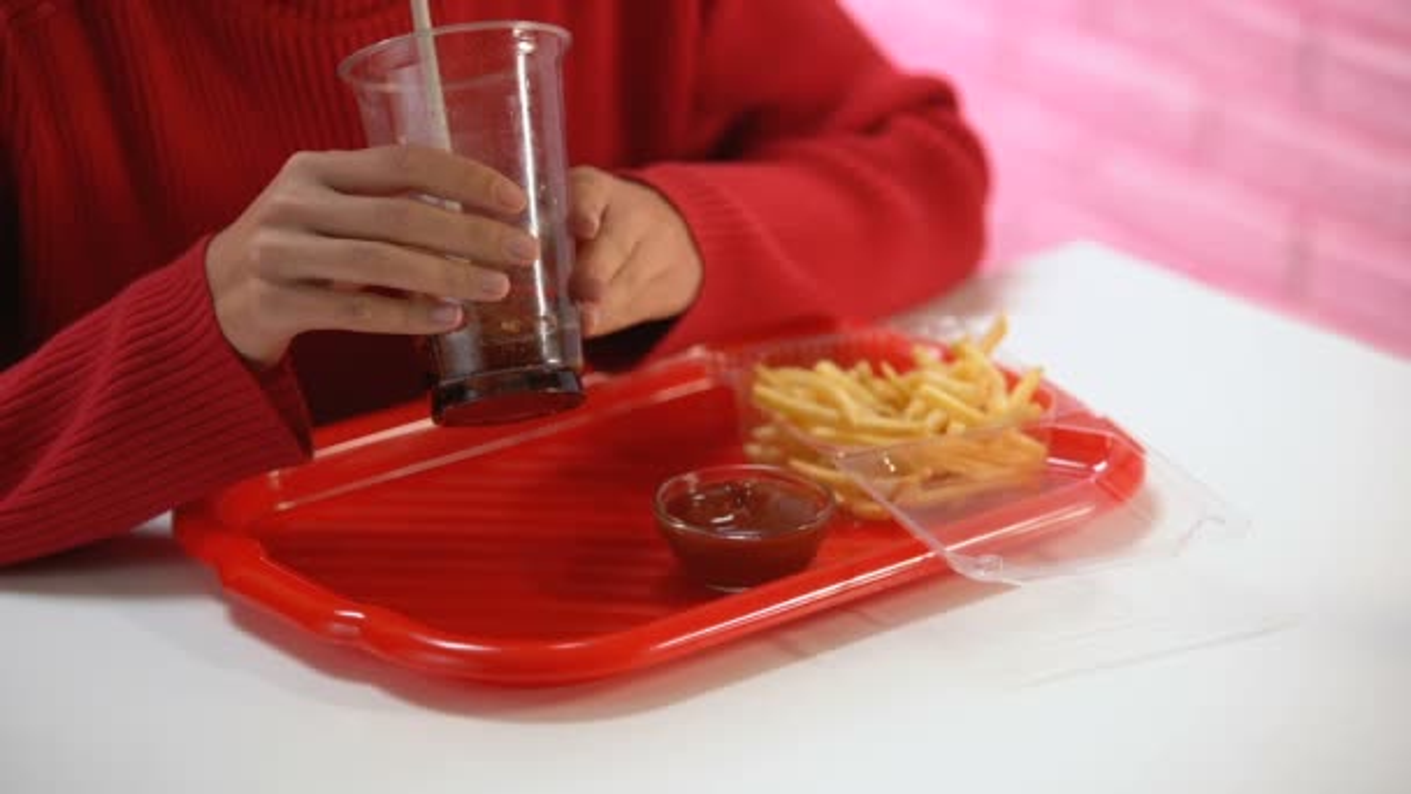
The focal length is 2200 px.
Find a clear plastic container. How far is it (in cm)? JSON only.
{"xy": [982, 500], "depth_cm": 86.5}
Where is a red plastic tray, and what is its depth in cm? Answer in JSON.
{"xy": [530, 539], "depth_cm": 89.0}
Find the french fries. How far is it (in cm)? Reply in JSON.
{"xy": [903, 421], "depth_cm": 89.9}
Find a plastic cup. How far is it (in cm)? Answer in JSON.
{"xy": [530, 152], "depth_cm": 81.6}
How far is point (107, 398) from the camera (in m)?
0.863
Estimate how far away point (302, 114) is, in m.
1.014
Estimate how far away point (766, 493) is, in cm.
86.9
